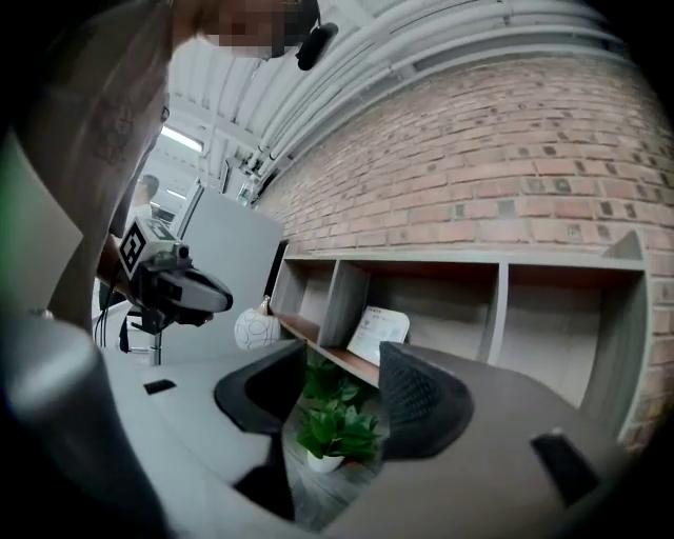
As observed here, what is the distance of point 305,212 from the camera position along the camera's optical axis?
95.6cm

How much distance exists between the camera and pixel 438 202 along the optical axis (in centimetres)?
38.5

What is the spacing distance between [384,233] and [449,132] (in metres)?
0.456

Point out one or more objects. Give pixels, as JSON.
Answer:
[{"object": "potted plant", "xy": [329, 427]}]

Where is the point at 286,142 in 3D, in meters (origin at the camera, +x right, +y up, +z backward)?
(-0.587, 1.288, -1.381)

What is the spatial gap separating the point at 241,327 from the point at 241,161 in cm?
308.4

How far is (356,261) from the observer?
35.2cm

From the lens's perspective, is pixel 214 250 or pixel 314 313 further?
pixel 214 250

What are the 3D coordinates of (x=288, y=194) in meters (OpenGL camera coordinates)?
(-0.520, 0.669, -1.396)

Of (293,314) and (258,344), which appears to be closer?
(258,344)

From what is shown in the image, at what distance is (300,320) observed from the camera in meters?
0.559

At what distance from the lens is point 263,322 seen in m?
0.392

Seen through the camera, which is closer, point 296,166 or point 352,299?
point 352,299

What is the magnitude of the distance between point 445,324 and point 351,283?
24.0cm

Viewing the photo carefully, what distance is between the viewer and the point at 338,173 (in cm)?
83.0

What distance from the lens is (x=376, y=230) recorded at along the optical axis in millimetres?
518

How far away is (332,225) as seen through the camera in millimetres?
706

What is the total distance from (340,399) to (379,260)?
0.343 m
